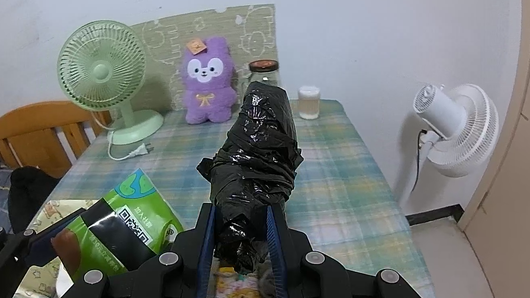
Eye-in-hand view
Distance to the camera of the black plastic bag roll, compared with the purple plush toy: closer.
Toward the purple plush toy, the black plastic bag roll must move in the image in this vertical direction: up.
